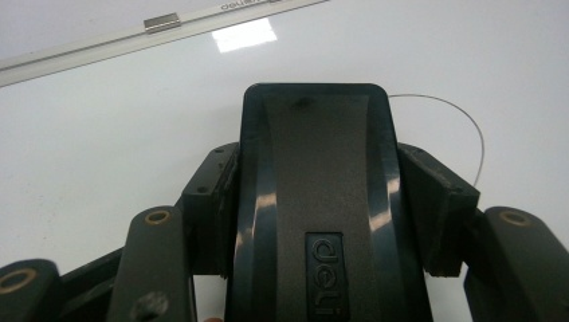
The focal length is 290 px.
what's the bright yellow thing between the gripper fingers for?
it's black, not yellow

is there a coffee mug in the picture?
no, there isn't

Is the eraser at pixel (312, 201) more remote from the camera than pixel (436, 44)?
no

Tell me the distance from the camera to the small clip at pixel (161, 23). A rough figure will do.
0.16m

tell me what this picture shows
a black gripper is holding a black deli-branded object, with a glossy white surface behind it and a thin wire curving off to the right.

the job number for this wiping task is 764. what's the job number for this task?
the job number is 764.

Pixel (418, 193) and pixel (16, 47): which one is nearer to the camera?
pixel (418, 193)

